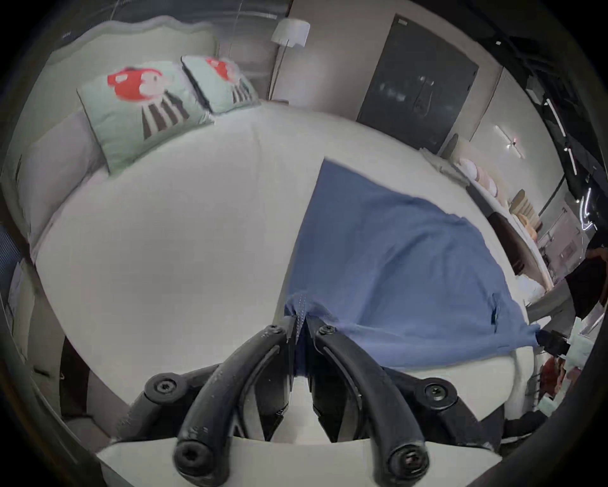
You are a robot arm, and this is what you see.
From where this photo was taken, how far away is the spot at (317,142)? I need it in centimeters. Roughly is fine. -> 53
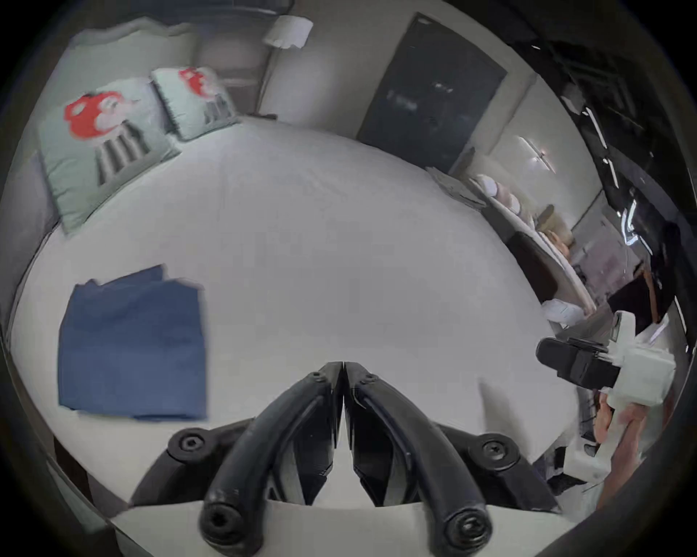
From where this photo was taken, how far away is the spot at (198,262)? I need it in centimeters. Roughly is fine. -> 24
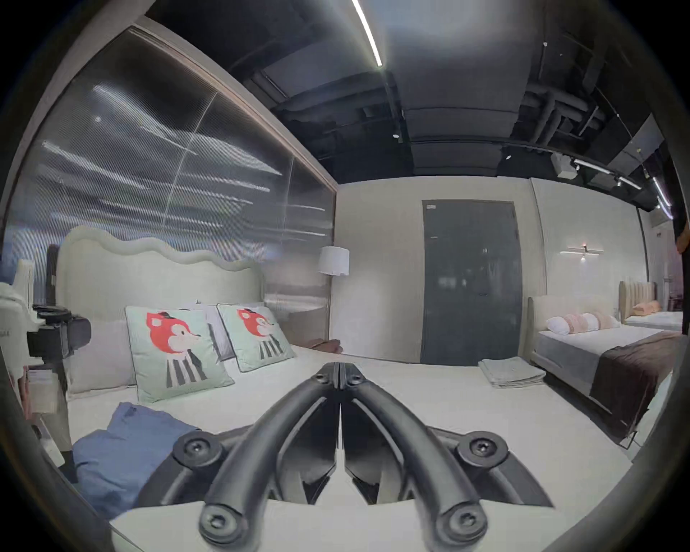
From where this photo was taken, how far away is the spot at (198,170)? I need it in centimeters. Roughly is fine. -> 107
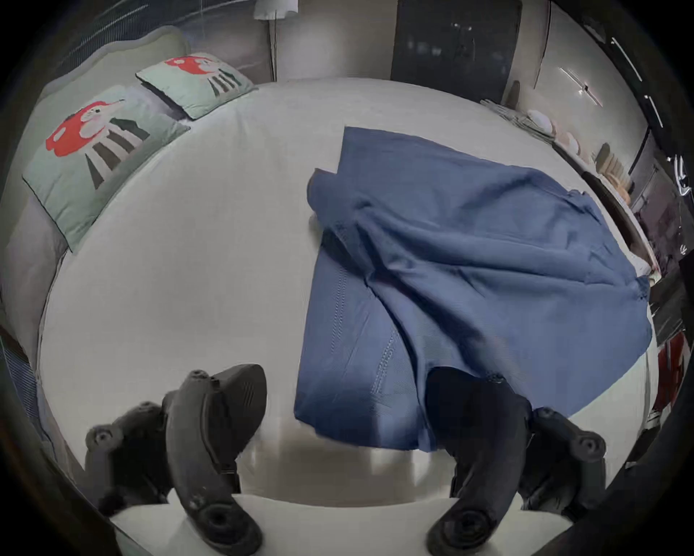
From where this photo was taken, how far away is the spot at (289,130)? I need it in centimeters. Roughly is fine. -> 25
